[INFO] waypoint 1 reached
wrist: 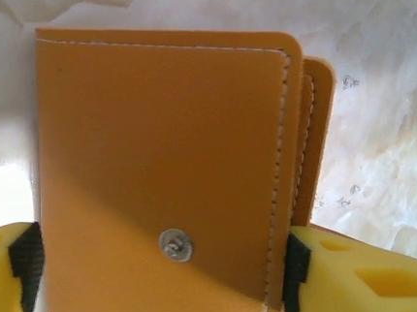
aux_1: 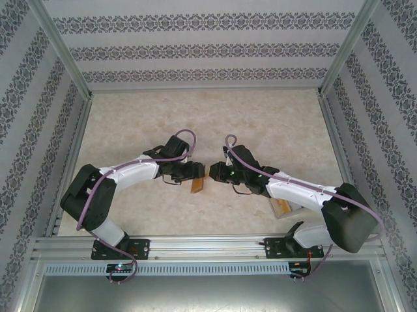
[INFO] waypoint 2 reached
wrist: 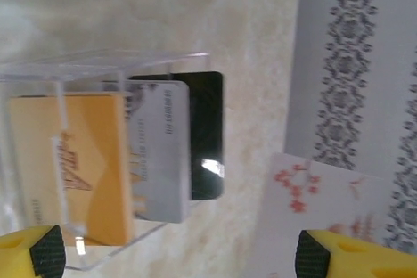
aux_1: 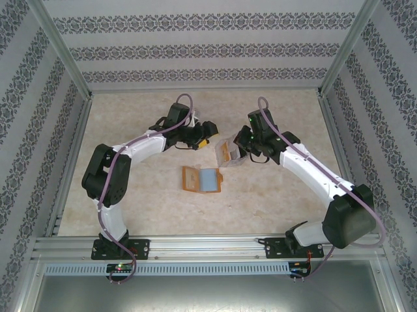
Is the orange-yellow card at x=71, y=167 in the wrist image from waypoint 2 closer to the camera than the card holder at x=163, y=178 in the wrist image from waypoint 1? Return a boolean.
false

